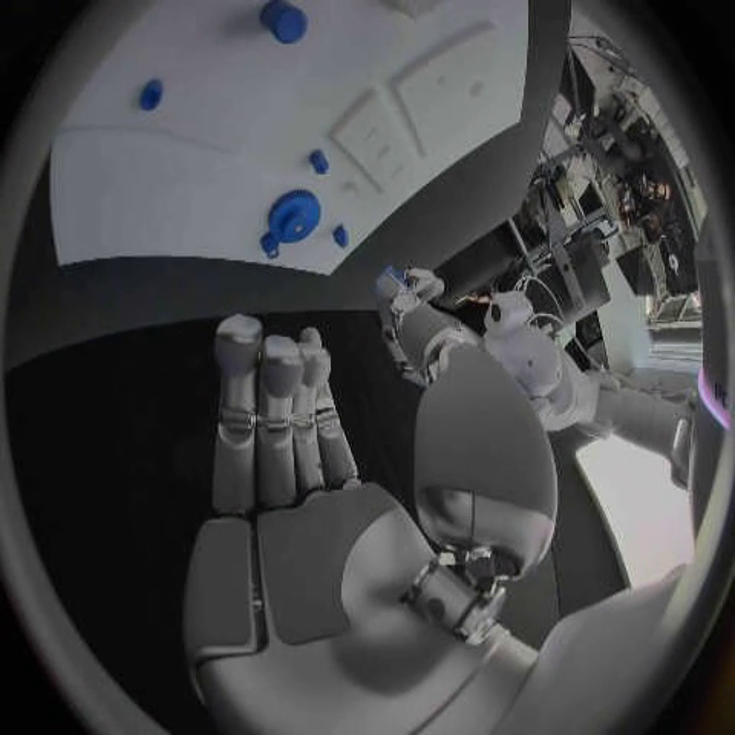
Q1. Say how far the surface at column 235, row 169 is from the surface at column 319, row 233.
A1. 14.7 centimetres.

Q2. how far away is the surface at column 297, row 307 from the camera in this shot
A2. 44.9 centimetres.

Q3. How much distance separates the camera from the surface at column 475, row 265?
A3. 125.8 centimetres.

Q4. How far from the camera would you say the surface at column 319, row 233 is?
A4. 26.2 centimetres.

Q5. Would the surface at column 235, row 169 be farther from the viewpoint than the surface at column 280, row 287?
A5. No.

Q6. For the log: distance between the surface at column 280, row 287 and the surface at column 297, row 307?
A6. 10.8 centimetres.

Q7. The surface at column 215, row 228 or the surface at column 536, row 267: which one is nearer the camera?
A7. The surface at column 215, row 228.

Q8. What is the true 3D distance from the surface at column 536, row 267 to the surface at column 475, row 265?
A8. 43.3 centimetres.

